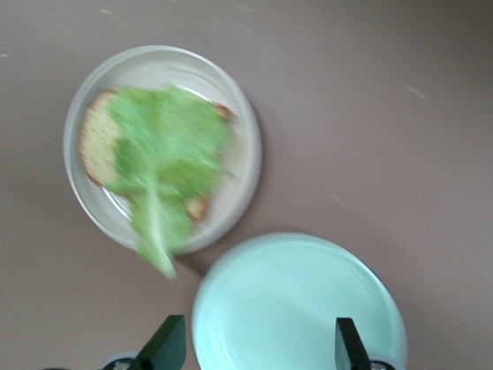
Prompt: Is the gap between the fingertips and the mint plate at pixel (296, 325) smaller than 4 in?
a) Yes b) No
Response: b) No

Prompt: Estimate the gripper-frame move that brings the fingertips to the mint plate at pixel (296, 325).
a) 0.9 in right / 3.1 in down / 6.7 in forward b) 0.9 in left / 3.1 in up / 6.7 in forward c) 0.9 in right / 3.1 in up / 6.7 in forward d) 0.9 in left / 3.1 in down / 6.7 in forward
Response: a) 0.9 in right / 3.1 in down / 6.7 in forward

